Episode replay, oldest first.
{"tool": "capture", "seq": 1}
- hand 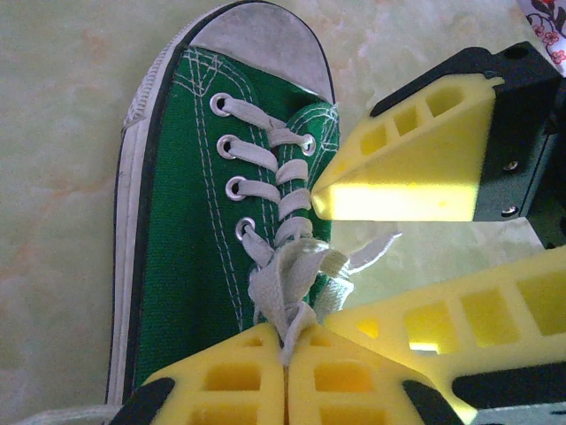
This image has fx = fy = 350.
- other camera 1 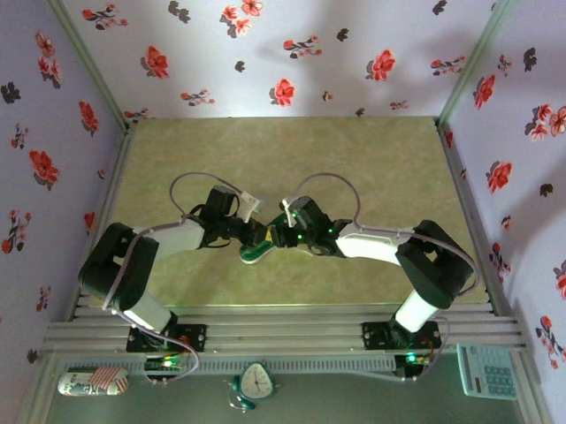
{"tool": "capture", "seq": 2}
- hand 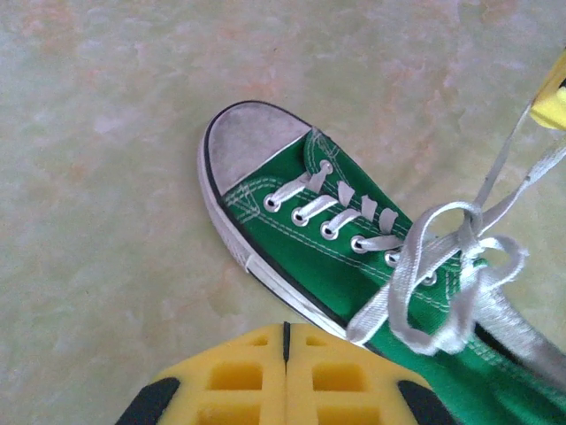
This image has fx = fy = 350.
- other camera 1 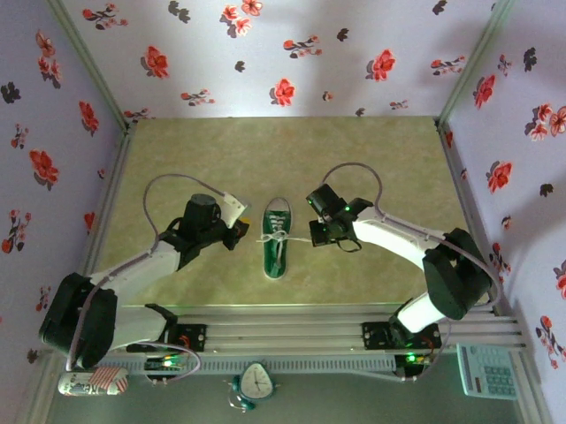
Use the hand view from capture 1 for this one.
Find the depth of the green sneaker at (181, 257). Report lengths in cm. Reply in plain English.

Depth: 11.0 centimeters.

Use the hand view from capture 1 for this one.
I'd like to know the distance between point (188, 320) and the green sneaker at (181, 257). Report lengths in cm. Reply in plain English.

Close to 1.9 centimeters.

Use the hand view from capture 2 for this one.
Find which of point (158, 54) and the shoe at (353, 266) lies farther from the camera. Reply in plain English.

Farther: point (158, 54)

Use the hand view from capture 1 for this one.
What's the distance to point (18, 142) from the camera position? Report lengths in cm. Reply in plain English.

12.1 centimeters, roughly.

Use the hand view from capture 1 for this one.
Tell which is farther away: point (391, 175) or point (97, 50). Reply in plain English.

The more distant is point (97, 50).

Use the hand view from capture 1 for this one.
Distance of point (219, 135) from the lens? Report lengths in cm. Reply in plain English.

Roughly 12.6 centimeters.

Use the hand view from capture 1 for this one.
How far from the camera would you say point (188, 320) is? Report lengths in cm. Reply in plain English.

Somewhere near 10.5 centimeters.

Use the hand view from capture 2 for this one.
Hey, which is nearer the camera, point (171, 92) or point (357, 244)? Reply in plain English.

Should be point (357, 244).

